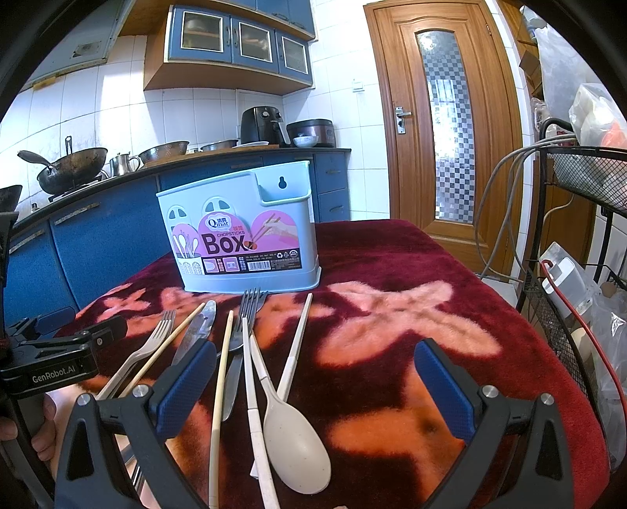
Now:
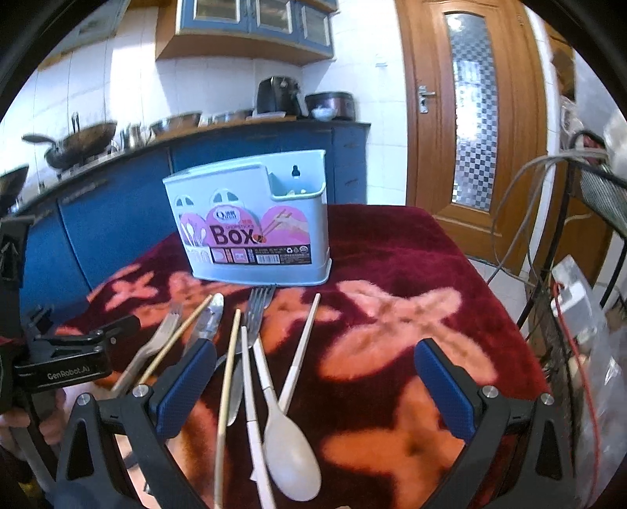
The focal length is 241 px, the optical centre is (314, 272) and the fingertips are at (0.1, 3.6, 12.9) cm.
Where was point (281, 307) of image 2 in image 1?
[274, 308]
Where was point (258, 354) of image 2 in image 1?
[253, 349]
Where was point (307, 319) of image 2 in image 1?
[301, 315]
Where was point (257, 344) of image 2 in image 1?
[251, 340]
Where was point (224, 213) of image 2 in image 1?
[216, 220]
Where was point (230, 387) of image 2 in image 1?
[224, 383]
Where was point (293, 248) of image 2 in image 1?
[283, 252]
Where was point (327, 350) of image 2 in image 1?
[323, 340]
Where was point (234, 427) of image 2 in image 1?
[230, 422]
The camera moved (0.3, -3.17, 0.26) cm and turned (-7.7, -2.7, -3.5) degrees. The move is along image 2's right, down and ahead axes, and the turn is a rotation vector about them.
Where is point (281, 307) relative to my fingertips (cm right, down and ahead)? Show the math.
Same point in image 1: (274, 308)
Lens distortion: small
Corrected for the turn = (274, 308) rotated by (7.7, 2.7, 3.5) degrees = (285, 273)
Shift in y = 273 − 307 = -34 px
Pixels from centre = 273 − 272 = 1 px
Depth = (focal length × move down − pixels from centre × move ahead) ÷ shift = (241 × (-3.17) − 1 × 0.26) ÷ (-34) = (-763.97 − 0.26) ÷ (-34) = -764.23 ÷ (-34) = 22.5 cm
Right of the camera = (x − centre x) × depth ÷ focal length = (281 − 314) × 22.5 ÷ 241 = -3.1 cm
Down from the camera = (y − centre y) × depth ÷ focal length = (307 − 272) × 22.5 ÷ 241 = 3.3 cm
Offset = (right, down, depth) − fingertips = (-3.1, 3.3, 22.5) − (0.1, 3.6, 12.9) = (-3.2, -0.3, 9.6) cm
If I closed now, would that point be between the fingertips? no
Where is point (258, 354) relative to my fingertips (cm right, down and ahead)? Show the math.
Same point in image 1: (253, 349)
Lens distortion: small
Corrected for the turn = (253, 349) rotated by (7.7, 2.7, 3.5) degrees = (263, 311)
Shift in y = 311 − 354 = -43 px
Pixels from centre = 311 − 272 = 39 px
Depth = (focal length × move down − pixels from centre × move ahead) ÷ shift = (241 × (-3.17) − 39 × 0.26) ÷ (-43) = (-763.97 − 10.14) ÷ (-43) = -774.11 ÷ (-43) = 18.0 cm
Right of the camera ≈ -4.4 cm
Down from the camera ≈ 6.6 cm
Offset = (right, down, depth) − fingertips = (-4.4, 6.6, 18.0) − (0.1, 3.6, 12.9) = (-4.5, 3.0, 5.1) cm
If I closed now, would that point be between the fingertips? no
